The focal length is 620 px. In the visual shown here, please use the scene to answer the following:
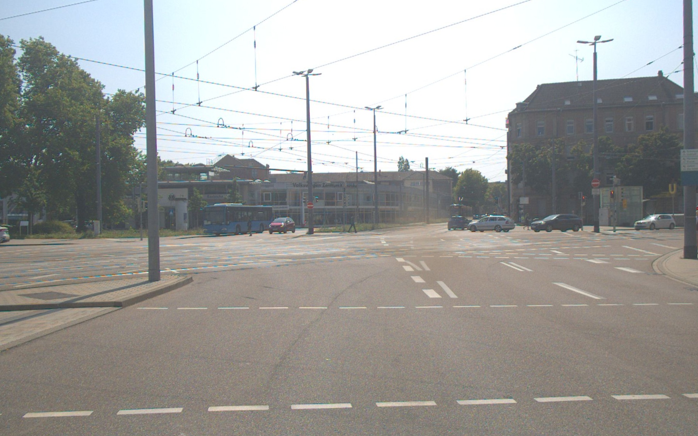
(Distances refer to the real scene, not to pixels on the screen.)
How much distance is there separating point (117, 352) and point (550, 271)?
45.5ft

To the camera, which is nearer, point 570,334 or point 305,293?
point 570,334

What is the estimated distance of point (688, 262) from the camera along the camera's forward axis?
2017 cm

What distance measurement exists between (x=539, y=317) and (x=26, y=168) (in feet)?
210

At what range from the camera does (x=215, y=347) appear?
740 cm

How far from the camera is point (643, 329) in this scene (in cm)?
885

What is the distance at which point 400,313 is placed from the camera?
10.3m

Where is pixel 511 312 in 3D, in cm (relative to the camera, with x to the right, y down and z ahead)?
(273, 151, 1044)

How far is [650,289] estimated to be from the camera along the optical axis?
1406cm

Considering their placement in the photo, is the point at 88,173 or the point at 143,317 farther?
the point at 88,173

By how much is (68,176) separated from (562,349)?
212 ft

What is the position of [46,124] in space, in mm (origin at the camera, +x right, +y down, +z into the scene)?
(-34520, -10147, 71313)

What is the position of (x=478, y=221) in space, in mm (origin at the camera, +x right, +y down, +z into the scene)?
(12209, 356, 58436)

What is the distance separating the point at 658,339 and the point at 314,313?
5057 mm

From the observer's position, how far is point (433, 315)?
10122mm

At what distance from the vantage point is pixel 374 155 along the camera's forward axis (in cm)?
7715

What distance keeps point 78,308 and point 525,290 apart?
8946 mm

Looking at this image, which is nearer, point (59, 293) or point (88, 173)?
point (59, 293)

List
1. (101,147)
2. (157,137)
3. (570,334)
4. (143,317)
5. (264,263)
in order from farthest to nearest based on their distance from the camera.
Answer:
1. (101,147)
2. (264,263)
3. (157,137)
4. (143,317)
5. (570,334)

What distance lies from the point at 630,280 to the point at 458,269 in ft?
15.6

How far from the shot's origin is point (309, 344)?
767cm

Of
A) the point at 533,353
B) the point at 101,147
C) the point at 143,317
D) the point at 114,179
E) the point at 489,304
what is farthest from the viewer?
the point at 114,179

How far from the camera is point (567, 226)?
52832mm
